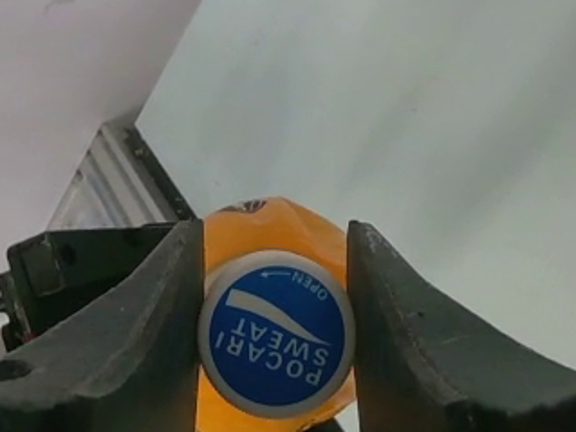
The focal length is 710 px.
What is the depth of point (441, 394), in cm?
6.4
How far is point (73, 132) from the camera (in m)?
0.848
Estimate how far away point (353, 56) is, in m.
0.589
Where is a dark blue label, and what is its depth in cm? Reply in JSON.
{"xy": [278, 320], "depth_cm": 12.2}
